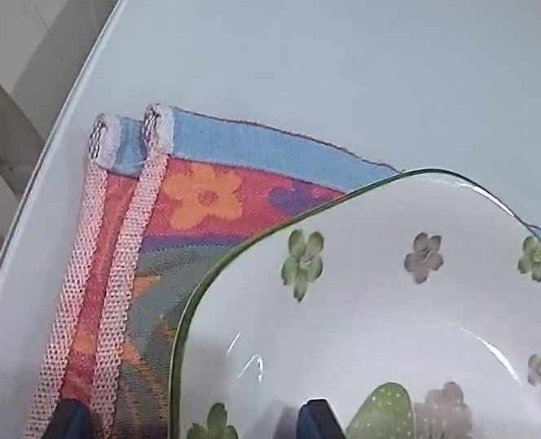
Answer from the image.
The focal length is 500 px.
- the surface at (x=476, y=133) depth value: 26.5 centimeters.
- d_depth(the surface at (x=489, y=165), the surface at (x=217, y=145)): 7.8 centimeters.
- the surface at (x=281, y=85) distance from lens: 21.5 centimeters.
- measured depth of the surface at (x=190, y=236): 14.7 centimeters.
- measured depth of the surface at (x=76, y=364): 11.6 centimeters.
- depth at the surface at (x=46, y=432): 9.0 centimeters.
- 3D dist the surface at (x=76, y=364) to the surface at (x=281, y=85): 14.8 centimeters.
